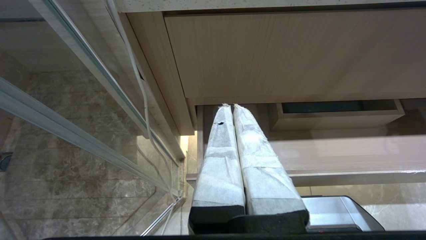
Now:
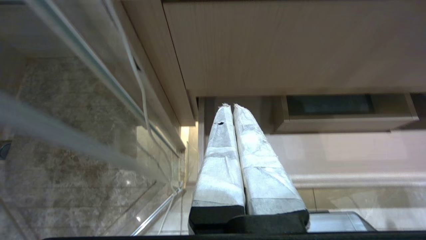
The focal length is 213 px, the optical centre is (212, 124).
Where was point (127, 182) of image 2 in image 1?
[127, 192]
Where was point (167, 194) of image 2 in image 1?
[167, 204]
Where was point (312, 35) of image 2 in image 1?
[302, 44]
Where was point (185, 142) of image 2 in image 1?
[185, 152]
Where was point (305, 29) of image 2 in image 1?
[295, 38]
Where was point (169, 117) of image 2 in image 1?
[169, 125]
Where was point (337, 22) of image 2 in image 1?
[324, 32]
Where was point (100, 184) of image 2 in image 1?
[99, 194]
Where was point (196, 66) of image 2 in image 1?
[194, 75]
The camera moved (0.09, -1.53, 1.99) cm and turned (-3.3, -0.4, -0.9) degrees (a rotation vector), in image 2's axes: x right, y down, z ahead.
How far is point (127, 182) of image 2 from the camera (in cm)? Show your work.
Same point in image 1: (127, 192)
Lens distortion: small
Corrected for the turn = (127, 192) rotated by (3.3, 0.4, 0.9) degrees = (129, 177)
Disparity in y = 177 - 182 = -5 px, too small to triangulate
Estimated depth ≈ 86.7 cm
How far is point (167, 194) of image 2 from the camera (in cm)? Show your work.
Same point in image 1: (167, 204)
Lens distortion: small
Corrected for the turn = (167, 204) rotated by (3.3, 0.4, 0.9) degrees = (168, 189)
Disparity in y = 189 - 194 = -5 px, too small to triangulate
Estimated depth ≈ 84.7 cm
